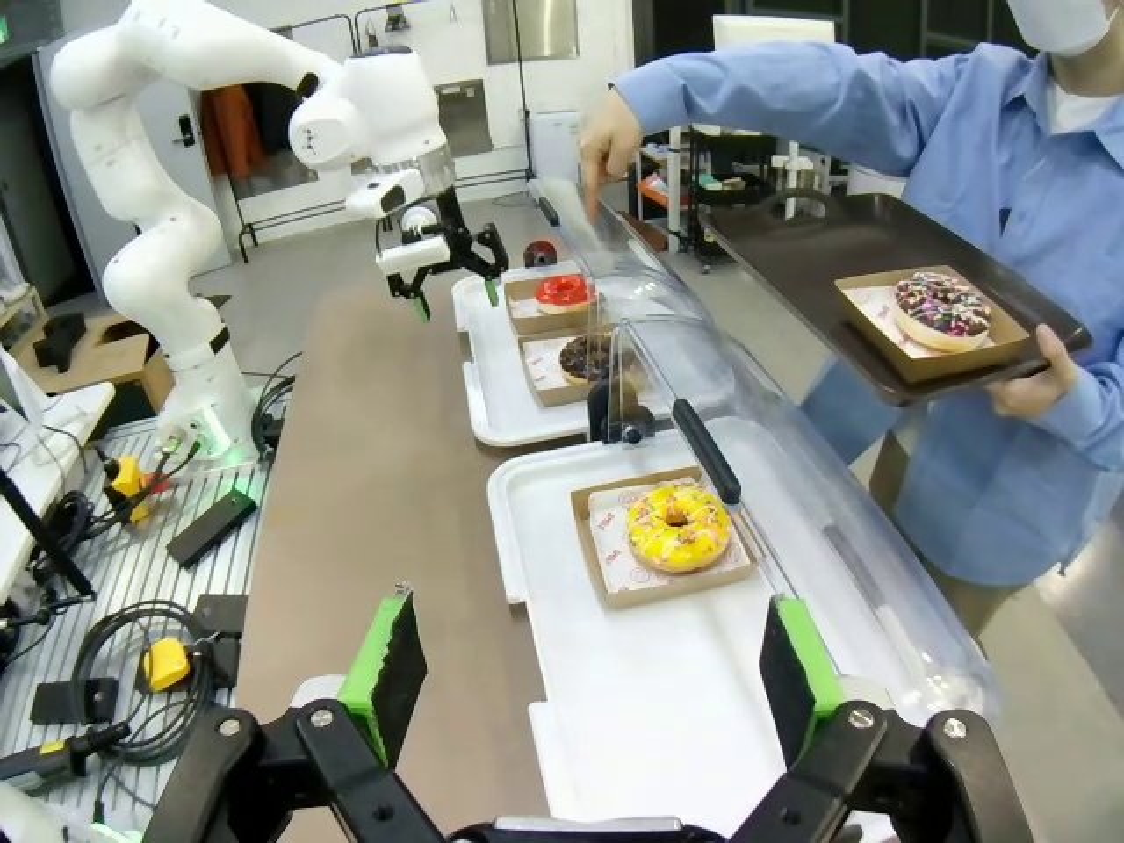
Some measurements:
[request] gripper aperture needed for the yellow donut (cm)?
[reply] 8.9 centimeters
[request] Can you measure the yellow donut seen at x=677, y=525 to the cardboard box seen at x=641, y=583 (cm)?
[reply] 6.3 centimeters
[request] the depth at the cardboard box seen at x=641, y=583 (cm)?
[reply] 54.0 centimeters
